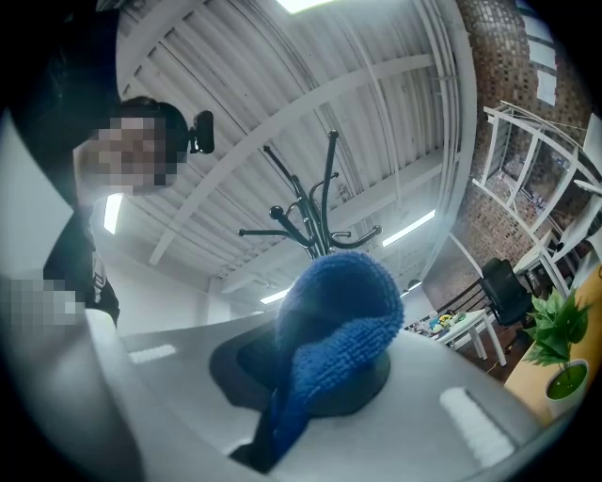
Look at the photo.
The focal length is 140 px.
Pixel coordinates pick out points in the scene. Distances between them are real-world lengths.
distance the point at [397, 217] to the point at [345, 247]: 2.70 m
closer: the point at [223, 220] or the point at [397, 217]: The point at [223, 220]
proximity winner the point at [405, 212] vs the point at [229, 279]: The point at [405, 212]
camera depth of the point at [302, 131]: 1.30 m
